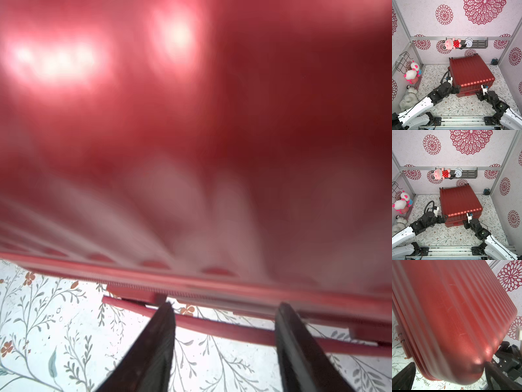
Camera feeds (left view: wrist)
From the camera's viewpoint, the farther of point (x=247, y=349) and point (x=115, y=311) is point (x=115, y=311).
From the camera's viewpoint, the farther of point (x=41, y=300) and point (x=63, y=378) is point (x=41, y=300).
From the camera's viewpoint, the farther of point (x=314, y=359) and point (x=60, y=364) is point (x=60, y=364).
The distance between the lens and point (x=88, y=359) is 25.9 cm.
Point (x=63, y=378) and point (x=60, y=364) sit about 1.5 cm from each other.
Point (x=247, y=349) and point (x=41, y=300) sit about 27.6 cm from each other.
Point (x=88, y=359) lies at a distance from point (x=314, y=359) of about 27.5 cm.
